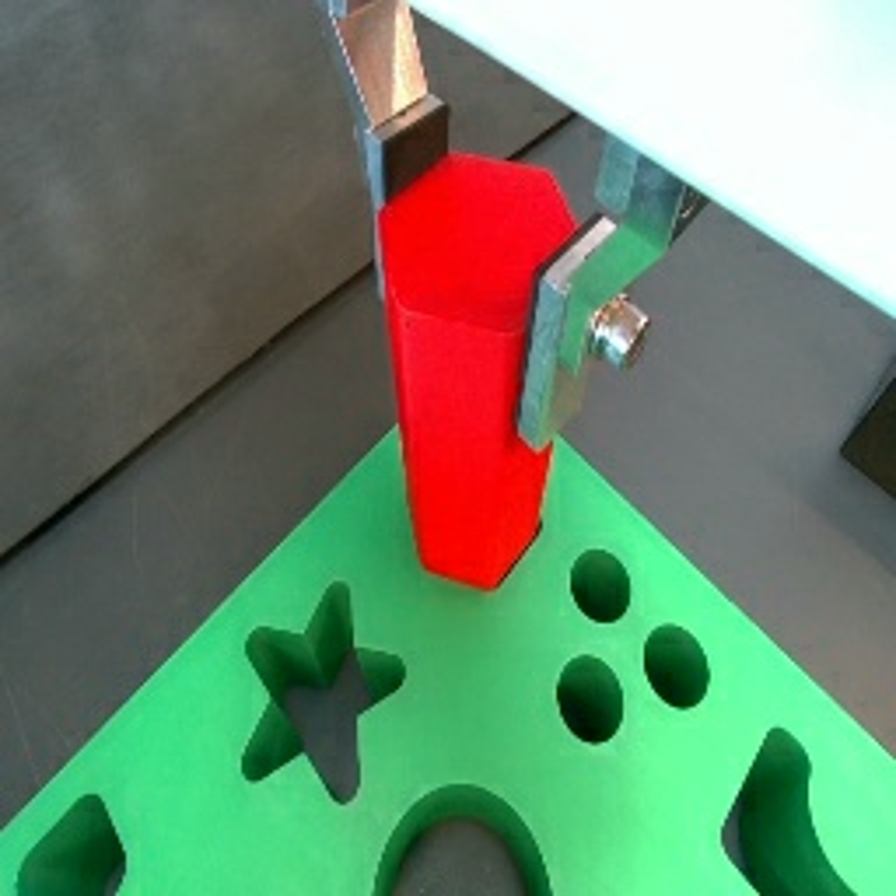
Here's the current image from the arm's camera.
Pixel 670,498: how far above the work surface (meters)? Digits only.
0.000
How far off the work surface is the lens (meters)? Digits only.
0.232
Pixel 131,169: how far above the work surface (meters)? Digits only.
0.076
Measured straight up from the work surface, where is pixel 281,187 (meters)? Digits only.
0.046
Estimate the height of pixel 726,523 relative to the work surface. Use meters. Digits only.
0.000
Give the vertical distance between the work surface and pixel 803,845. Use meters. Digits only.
0.037
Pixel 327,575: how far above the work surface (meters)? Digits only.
0.049
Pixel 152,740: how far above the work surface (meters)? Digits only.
0.048
